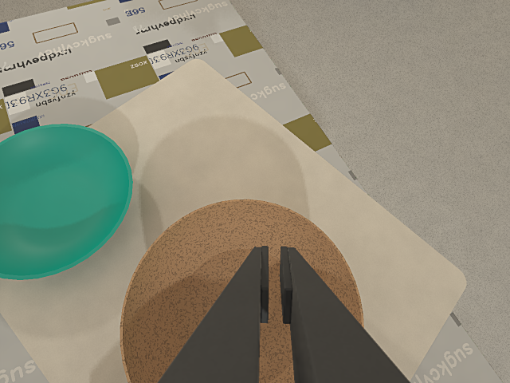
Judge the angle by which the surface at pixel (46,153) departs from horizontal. 35 deg
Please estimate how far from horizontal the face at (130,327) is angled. 83 deg
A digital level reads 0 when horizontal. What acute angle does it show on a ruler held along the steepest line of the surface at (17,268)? 50 deg
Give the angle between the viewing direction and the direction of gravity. 24 deg
